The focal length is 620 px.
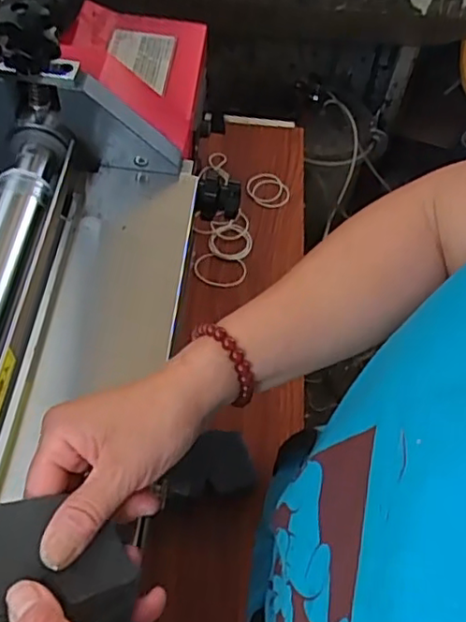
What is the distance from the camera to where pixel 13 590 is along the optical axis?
30.2 centimetres

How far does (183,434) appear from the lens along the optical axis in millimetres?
341

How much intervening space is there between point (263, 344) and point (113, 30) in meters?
0.45

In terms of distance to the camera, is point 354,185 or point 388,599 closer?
point 388,599

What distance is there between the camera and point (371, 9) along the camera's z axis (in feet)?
2.94

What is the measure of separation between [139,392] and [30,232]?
19.5cm

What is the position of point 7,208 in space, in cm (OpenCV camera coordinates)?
(-16.9, -7.7, 46.2)

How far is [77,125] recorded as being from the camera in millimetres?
503

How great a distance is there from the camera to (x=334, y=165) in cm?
136.9

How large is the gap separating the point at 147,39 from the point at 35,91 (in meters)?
0.20

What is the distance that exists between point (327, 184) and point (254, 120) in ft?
1.85

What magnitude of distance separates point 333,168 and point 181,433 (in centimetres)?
112.9

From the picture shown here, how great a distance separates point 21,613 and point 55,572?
0.080ft

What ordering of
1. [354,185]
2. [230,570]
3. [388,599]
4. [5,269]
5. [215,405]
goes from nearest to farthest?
1. [388,599]
2. [215,405]
3. [5,269]
4. [230,570]
5. [354,185]

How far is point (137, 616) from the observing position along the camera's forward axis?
1.113 ft

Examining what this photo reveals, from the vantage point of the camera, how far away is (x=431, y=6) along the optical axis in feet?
2.87

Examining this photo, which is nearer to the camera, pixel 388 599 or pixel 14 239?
pixel 388 599

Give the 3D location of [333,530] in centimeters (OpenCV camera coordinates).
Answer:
(4.6, 9.9, 29.1)

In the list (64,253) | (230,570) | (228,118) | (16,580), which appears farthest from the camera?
(228,118)

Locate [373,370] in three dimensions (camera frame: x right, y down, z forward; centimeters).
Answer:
(7.1, 3.0, 31.7)

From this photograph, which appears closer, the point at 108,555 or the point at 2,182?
the point at 108,555

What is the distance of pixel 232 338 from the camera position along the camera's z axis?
0.36 meters

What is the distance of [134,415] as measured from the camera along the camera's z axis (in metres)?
0.33
